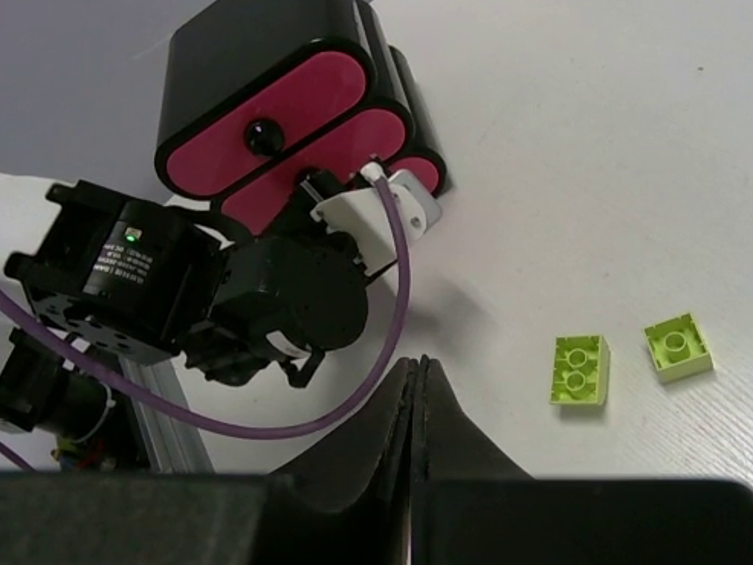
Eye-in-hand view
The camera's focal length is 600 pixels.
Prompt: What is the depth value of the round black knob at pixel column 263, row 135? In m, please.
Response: 0.444m

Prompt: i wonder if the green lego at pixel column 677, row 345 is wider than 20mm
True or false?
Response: True

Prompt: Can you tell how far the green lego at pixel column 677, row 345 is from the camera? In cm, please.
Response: 37.4cm

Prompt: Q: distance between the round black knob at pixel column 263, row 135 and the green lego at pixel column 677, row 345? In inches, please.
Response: 12.9in

